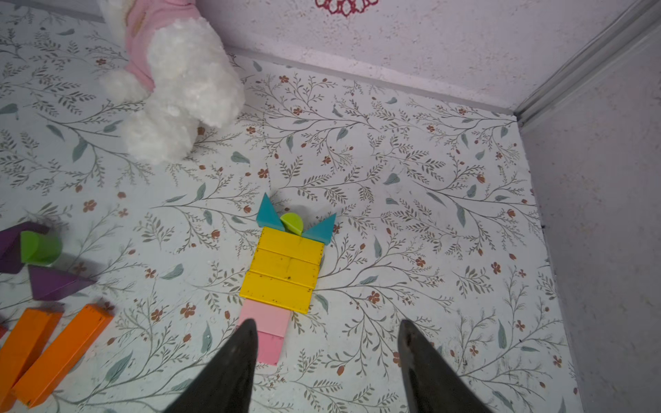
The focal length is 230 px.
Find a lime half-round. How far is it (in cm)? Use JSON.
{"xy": [292, 221], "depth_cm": 32.3}
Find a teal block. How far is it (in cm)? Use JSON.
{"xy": [320, 233], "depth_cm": 32.3}
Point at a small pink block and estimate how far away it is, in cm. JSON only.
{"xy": [269, 347], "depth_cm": 27.8}
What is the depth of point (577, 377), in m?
0.33
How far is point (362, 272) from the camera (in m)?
0.34
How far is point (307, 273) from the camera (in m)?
0.31
